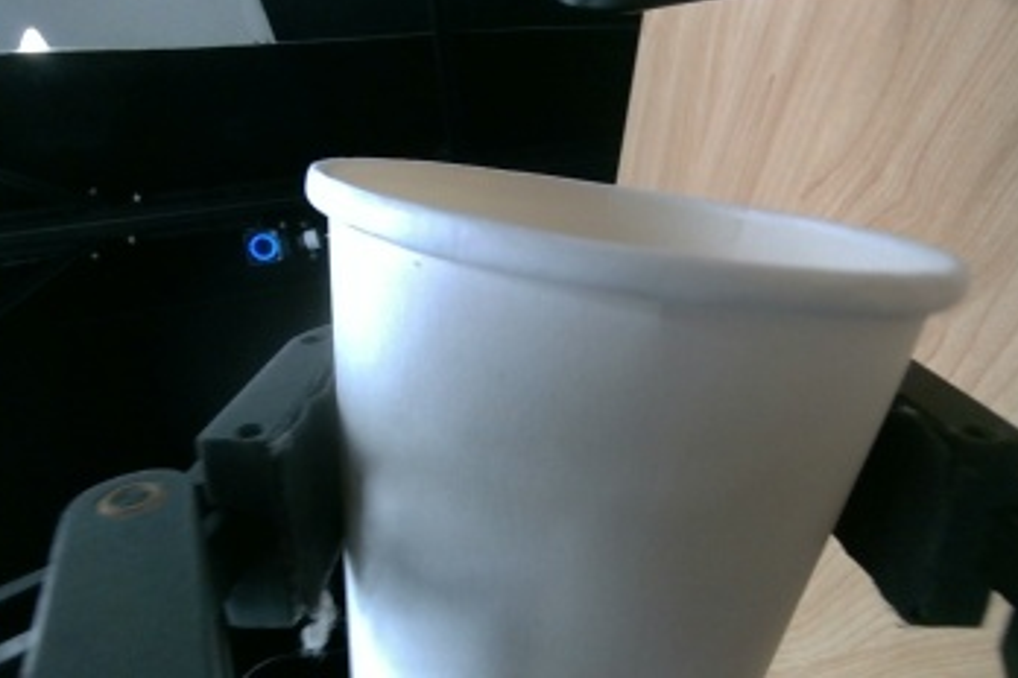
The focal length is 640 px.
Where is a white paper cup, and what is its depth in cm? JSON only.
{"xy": [621, 352], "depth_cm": 5.2}
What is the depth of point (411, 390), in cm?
6.2
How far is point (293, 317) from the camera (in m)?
1.412
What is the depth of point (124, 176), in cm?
126.7
